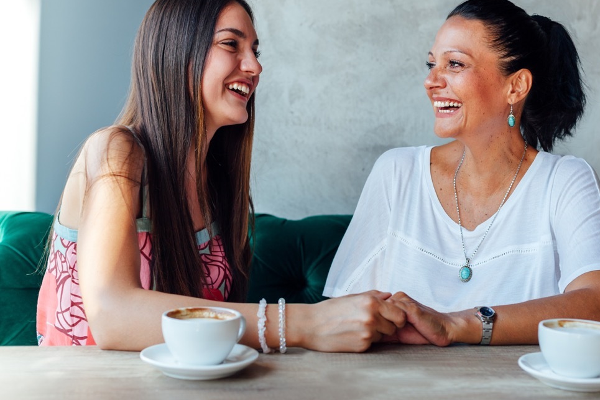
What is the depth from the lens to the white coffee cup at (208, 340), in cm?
88.9
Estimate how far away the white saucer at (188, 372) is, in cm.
90.1
